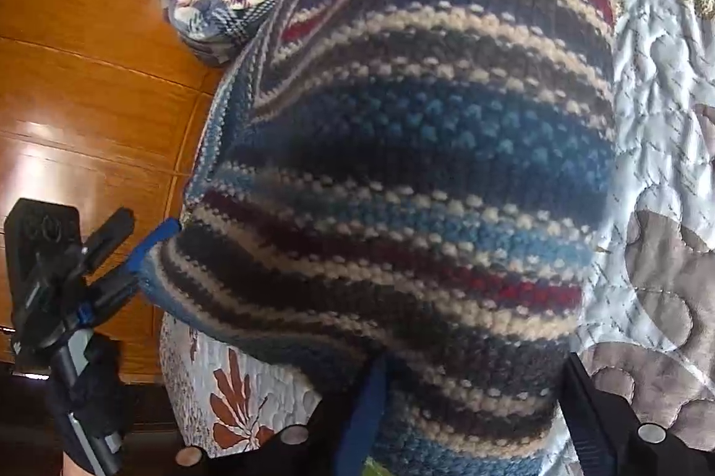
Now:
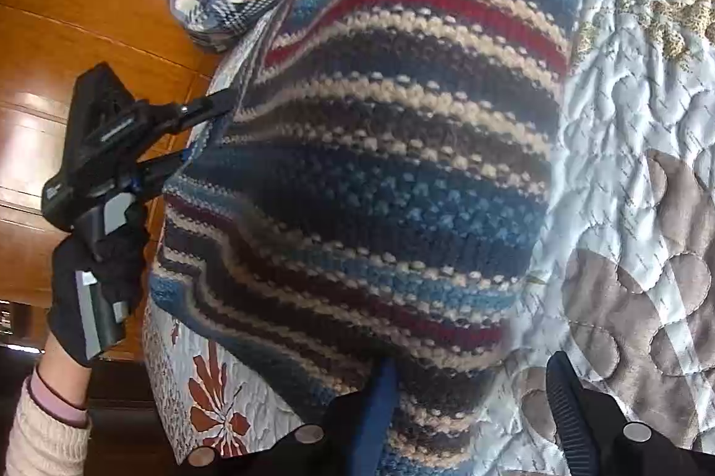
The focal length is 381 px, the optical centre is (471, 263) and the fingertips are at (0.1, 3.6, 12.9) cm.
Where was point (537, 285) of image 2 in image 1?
[597, 253]
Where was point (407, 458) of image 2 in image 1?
[453, 451]
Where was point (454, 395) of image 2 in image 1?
[517, 370]
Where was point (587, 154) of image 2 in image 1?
[633, 115]
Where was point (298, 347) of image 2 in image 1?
[345, 334]
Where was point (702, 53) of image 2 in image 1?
out of view
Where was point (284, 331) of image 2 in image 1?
[329, 318]
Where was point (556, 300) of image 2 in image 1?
[620, 267]
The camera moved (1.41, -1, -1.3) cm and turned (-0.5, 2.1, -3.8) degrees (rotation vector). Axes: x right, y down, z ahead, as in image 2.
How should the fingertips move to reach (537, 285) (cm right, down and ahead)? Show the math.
Same point in image 1: (597, 253)
Lens distortion: too large to triangulate
Estimated depth ≈ 14.2 cm
Right of the camera = (x - centre x) * depth / focal length = (537 - 471) * 14.2 / 381 = 2.5 cm
Down from the camera = (y - centre y) * depth / focal length = (285 - 263) * 14.2 / 381 = 0.8 cm
From the fingertips = (right, down, depth) - fingertips = (2.5, 0.8, 14.2) - (0.1, 3.6, 12.9) = (2.4, -2.8, 1.3) cm
Between the fingers? no
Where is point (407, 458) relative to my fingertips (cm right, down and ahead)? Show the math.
Same point in image 1: (453, 451)
Lens distortion: too large to triangulate
Estimated depth ≈ 12.1 cm
Right of the camera ≈ -2.2 cm
Down from the camera ≈ 6.9 cm
From the fingertips = (right, down, depth) - fingertips = (-2.2, 6.9, 12.1) - (0.1, 3.6, 12.9) = (-2.3, 3.3, -0.8) cm
Between the fingers? no
